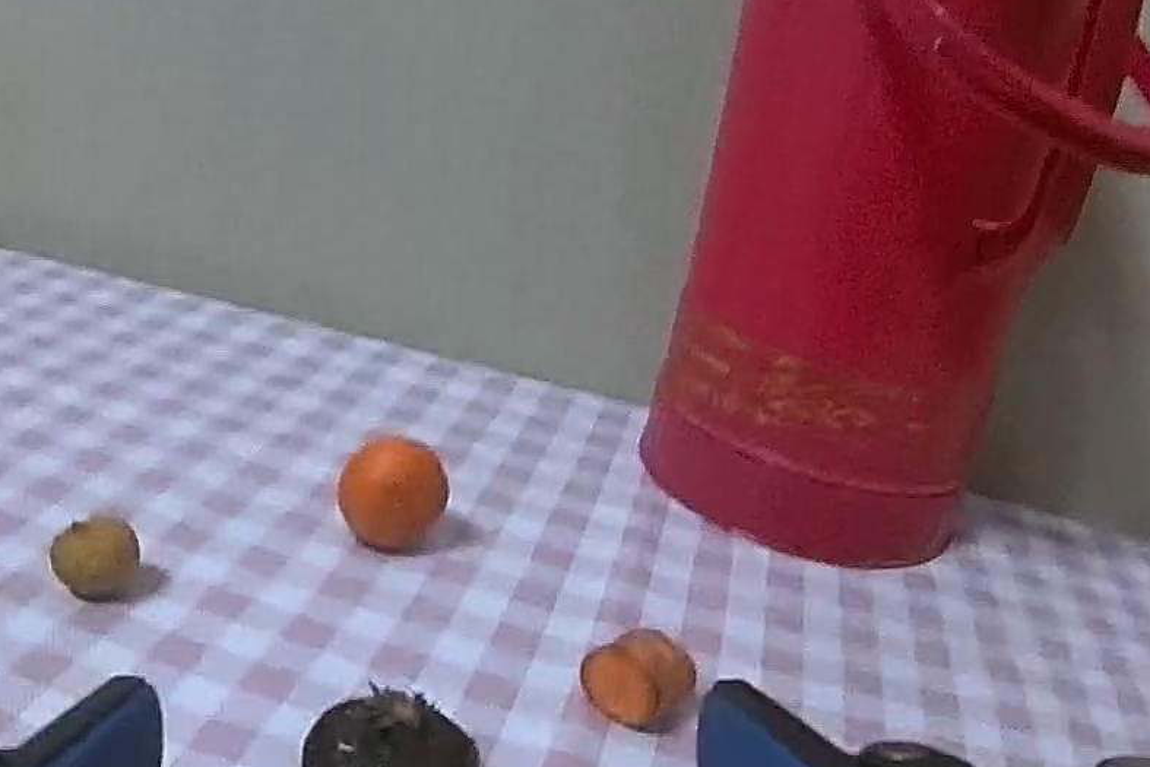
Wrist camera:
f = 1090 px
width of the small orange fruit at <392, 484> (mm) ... 36
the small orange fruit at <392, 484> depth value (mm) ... 366
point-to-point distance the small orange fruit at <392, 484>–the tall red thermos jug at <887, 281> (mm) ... 198
